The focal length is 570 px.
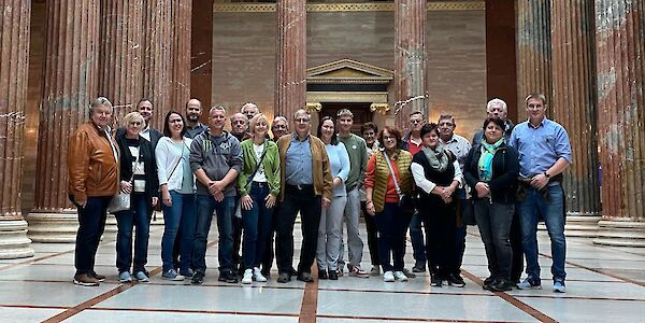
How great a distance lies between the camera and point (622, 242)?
377 inches

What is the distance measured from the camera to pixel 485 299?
4820 mm

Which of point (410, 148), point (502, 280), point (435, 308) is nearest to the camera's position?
point (435, 308)

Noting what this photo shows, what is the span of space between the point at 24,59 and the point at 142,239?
3.59m

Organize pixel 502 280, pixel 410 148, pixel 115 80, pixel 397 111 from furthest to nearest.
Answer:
1. pixel 397 111
2. pixel 115 80
3. pixel 410 148
4. pixel 502 280

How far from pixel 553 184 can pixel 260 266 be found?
310 cm

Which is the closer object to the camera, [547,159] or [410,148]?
[547,159]

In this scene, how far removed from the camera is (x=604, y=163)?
994cm

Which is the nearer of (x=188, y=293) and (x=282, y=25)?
(x=188, y=293)

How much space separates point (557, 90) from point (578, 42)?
1.02 metres

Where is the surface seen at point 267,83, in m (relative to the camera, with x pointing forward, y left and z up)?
(24.44, 2.37, 3.34)

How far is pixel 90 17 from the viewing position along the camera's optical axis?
9141 millimetres

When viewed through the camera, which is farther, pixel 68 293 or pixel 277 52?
pixel 277 52

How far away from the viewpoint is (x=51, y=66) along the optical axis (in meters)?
8.93

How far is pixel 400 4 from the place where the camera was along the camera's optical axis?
15891 millimetres

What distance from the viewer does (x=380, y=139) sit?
6.32 m

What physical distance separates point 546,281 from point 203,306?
3.62 metres

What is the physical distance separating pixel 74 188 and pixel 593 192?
9.88m

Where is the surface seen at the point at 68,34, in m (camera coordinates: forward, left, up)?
(8.88, 3.96, 1.97)

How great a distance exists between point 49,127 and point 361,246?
18.1 feet

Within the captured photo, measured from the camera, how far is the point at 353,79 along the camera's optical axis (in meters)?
23.7

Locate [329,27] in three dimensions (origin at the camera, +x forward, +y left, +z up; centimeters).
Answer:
(2456, -30, 577)

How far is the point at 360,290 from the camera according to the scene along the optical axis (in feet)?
17.3
